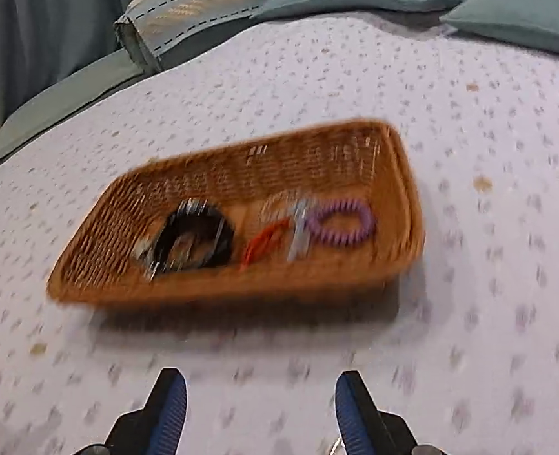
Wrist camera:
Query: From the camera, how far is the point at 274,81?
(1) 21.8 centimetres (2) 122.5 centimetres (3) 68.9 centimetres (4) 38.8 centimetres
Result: 3
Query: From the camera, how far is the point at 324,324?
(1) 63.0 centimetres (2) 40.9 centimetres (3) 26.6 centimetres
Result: 3
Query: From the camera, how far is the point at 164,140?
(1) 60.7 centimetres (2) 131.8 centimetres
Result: 1
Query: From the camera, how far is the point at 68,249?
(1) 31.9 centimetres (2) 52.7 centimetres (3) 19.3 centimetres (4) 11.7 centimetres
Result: 1
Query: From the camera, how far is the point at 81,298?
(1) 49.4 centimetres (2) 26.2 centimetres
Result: 2
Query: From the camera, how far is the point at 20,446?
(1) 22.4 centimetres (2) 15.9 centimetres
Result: 1
